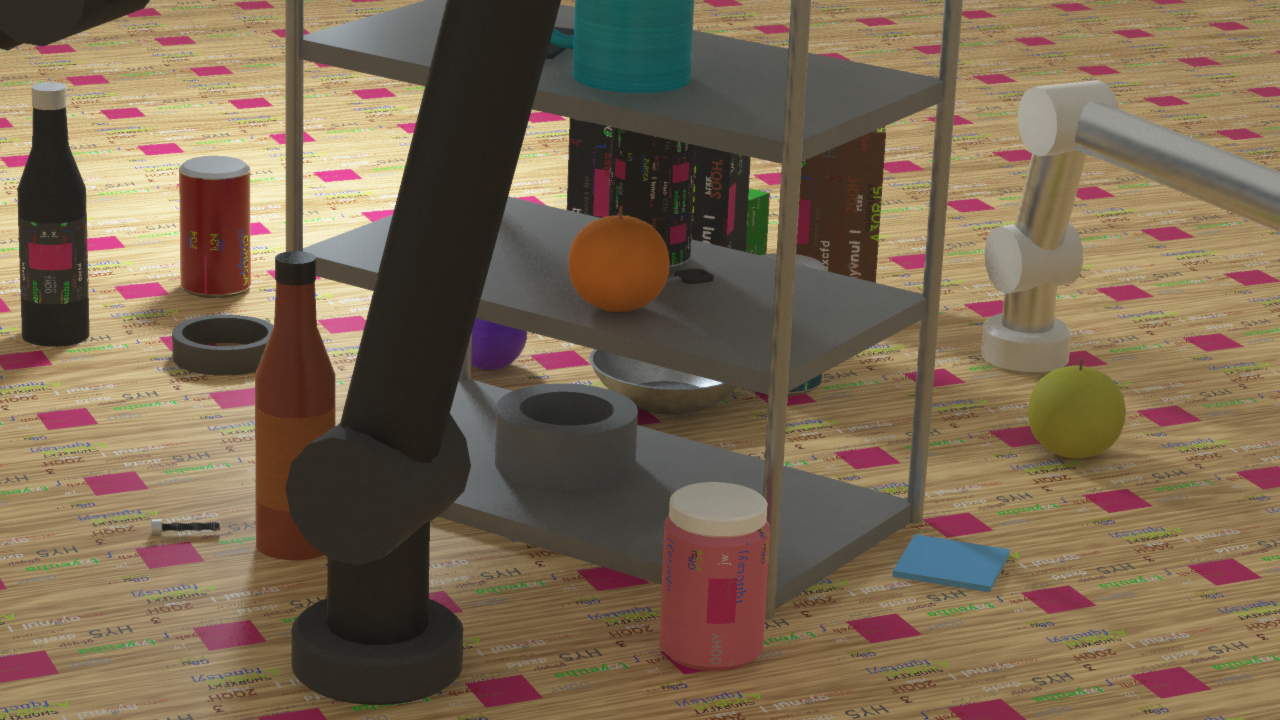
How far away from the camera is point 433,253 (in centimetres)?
199.0

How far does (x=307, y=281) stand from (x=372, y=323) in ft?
0.796

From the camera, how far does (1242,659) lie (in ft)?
7.285

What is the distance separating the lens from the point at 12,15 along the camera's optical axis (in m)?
2.074

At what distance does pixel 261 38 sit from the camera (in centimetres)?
380.1

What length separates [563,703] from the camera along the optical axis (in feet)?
6.925

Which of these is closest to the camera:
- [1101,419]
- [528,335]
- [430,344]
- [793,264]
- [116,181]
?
[430,344]

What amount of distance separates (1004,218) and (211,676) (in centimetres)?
133.1

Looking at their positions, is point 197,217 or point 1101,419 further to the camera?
point 197,217

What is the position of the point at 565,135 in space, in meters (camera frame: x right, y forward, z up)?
(-0.084, 3.445, 0.252)

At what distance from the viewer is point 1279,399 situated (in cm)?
273.3

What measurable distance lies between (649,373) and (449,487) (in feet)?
2.047

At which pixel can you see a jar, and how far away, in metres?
[714,576], 2.136 metres

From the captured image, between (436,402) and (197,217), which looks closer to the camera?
(436,402)

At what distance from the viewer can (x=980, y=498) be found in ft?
8.163

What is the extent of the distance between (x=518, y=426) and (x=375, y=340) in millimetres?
407

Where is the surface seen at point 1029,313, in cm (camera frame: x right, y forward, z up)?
(35.0, 276.2, 4.2)

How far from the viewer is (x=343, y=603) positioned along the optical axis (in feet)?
6.898
